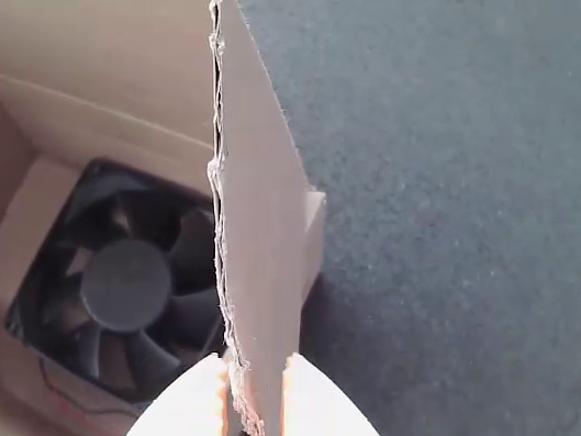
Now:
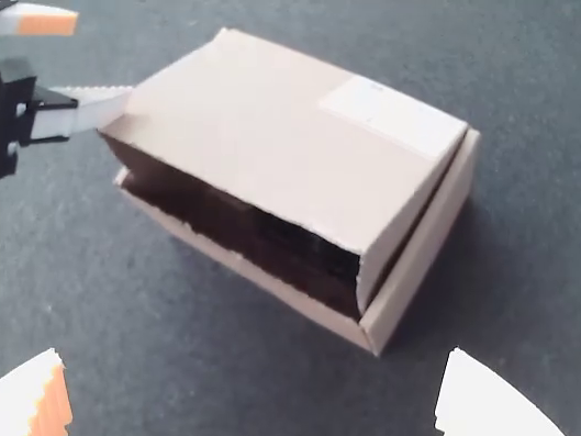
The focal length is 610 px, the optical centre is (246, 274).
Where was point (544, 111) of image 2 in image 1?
[453, 175]
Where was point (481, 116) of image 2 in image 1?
[355, 183]
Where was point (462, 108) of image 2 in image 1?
[328, 169]
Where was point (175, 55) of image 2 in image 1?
out of view
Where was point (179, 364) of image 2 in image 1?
out of view
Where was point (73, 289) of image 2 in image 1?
out of view
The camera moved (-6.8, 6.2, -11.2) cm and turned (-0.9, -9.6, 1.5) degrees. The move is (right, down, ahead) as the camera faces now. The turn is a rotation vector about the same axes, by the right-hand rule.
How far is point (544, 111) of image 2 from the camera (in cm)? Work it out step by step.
In image 1: (453, 175)
Lens distortion: too large to triangulate
Depth by eye ≈ 38.1 cm
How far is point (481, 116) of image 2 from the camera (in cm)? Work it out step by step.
In image 1: (355, 183)
Lens distortion: too large to triangulate
Depth by eye ≈ 39.4 cm
